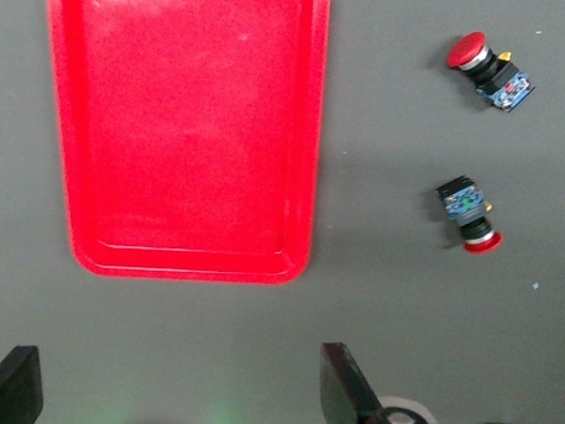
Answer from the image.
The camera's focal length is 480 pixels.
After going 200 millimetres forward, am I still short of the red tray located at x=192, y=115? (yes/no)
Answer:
Yes
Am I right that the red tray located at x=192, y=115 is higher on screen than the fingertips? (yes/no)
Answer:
Yes
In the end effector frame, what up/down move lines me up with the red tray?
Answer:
Up: 115 millimetres
